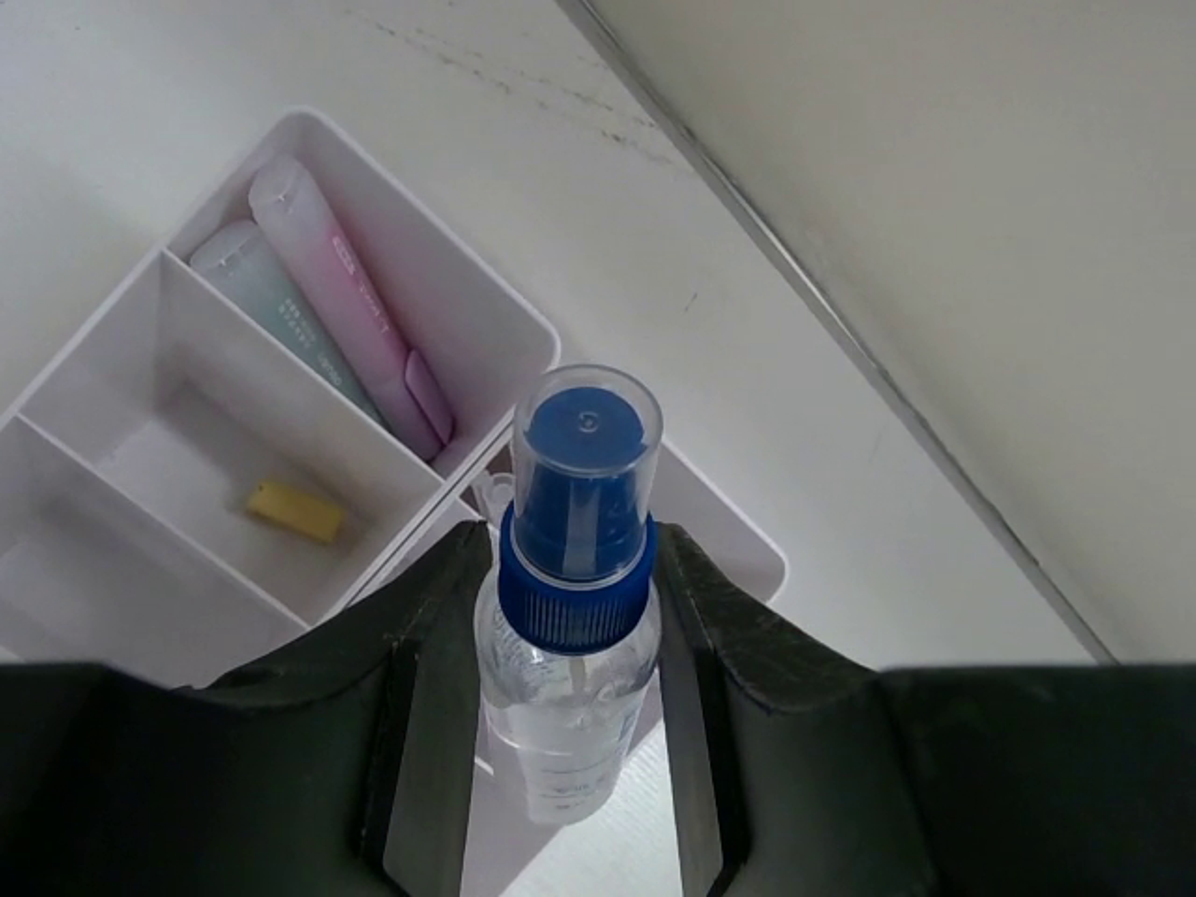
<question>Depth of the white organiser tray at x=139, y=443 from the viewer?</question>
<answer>around 10.5 inches</answer>
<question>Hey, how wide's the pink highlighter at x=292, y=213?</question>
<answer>around 0.7 inches</answer>
